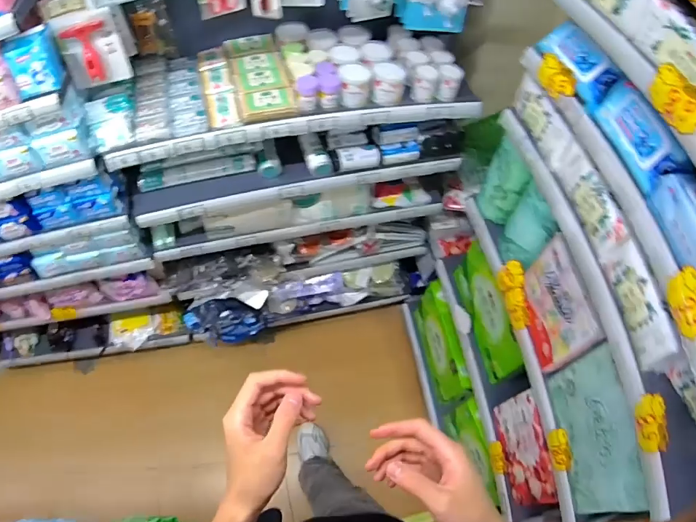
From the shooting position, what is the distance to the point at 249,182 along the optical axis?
1113 mm

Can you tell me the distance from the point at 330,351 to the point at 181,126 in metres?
1.162

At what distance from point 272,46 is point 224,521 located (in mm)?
1034

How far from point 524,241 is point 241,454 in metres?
0.930

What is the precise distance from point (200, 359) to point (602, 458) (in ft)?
4.866

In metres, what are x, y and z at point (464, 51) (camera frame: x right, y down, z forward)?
(0.392, -0.651, 1.286)

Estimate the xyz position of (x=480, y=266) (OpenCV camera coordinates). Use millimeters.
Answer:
(405, 15, 1332)

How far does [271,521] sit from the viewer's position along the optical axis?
604 millimetres

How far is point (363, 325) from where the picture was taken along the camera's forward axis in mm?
1831

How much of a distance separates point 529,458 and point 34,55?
146.6 centimetres

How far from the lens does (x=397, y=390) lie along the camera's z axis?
5.915 feet

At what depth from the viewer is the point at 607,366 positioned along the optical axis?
0.756 m

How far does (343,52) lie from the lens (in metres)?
0.955

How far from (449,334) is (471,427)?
32.1cm

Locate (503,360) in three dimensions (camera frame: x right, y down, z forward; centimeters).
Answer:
(47.9, 28.8, 128.0)

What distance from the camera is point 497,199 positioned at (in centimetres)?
112.9

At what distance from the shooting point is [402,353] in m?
1.824

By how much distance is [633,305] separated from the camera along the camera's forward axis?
2.160 ft
